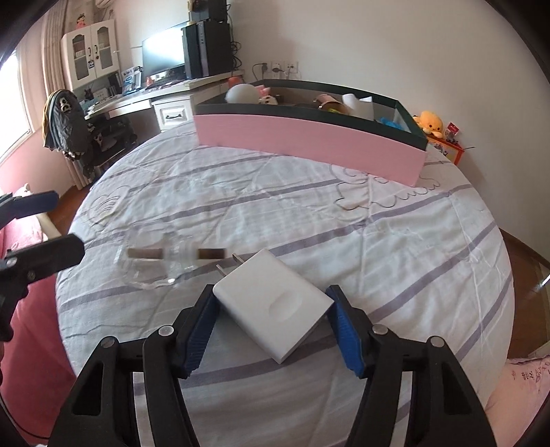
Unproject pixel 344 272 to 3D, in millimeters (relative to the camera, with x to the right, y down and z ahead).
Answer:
(44, 30, 127)

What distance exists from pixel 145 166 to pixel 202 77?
3.569 ft

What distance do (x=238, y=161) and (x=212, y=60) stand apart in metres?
1.140

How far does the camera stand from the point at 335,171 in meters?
0.212

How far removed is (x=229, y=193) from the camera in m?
0.184

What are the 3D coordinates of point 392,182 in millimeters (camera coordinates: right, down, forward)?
(126, -45, 201)

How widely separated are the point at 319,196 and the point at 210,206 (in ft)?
0.306

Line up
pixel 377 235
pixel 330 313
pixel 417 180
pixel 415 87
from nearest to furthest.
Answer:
pixel 330 313 < pixel 377 235 < pixel 417 180 < pixel 415 87

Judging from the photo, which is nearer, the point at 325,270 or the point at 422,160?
the point at 325,270

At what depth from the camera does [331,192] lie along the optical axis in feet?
0.606

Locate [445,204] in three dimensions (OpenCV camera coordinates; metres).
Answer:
(0.186, -0.025, 0.177)

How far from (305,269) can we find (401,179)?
0.160 meters

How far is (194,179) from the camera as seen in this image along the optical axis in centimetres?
20.3

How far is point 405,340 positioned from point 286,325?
5.3 cm

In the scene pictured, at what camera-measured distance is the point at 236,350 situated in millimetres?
94

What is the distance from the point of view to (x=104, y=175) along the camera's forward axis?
0.763 feet

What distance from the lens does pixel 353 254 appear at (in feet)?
0.449

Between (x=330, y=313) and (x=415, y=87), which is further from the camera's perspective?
(x=415, y=87)

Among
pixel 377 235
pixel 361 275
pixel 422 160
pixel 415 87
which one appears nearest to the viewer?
pixel 361 275

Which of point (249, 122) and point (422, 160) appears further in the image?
point (249, 122)

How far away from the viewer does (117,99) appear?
1.320 meters

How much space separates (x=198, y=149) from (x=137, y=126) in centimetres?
233.0

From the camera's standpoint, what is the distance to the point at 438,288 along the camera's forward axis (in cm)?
11.1
